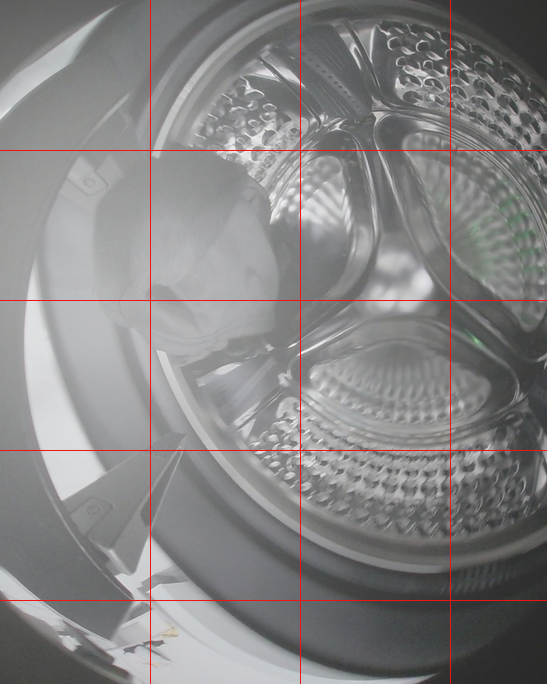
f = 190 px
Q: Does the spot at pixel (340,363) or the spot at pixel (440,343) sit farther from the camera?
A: spot at pixel (340,363)
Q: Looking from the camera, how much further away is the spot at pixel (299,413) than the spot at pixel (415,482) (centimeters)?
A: 13.7
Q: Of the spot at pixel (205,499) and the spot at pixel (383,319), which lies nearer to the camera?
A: spot at pixel (205,499)
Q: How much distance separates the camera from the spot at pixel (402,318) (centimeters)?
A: 19.5
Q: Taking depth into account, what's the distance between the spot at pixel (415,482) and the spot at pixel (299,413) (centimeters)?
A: 21.6
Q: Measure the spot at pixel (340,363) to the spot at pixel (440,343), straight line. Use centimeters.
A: 14.5
